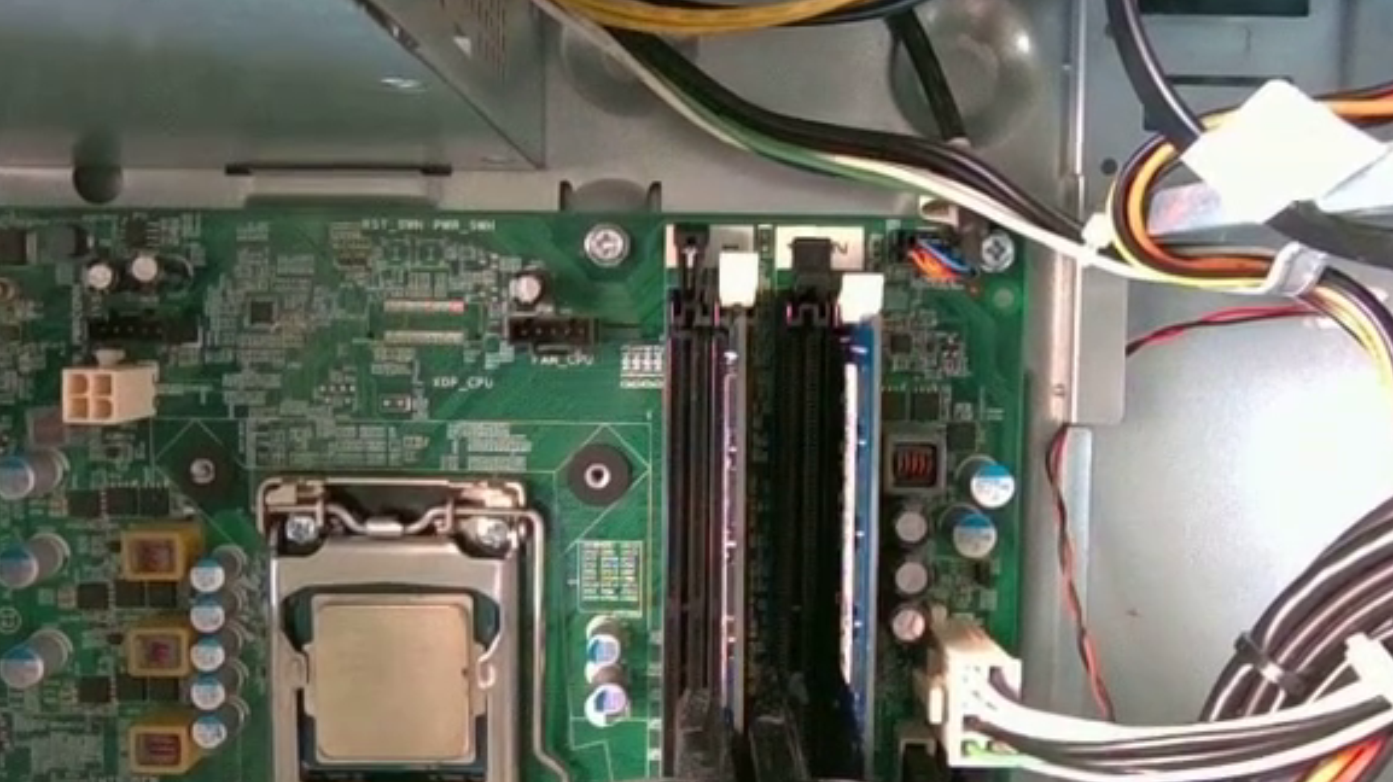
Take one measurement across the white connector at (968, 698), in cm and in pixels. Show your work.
True size ~ 2.5 cm
Opposite edges: (968, 619), (968, 766)
Size in pixels = 766 - 619 = 147 px
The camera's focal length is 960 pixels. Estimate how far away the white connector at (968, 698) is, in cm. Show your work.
Distance = focal length * true size / size in pixels = 960 * 2.5 / 147 = 16.3 cm
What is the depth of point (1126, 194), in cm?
15.5
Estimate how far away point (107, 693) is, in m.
0.183
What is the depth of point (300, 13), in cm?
8.3
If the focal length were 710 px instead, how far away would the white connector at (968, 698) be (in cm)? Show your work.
Distance = focal length * true size / size in pixels = 710 * 2.5 / 147 = 12.1 cm
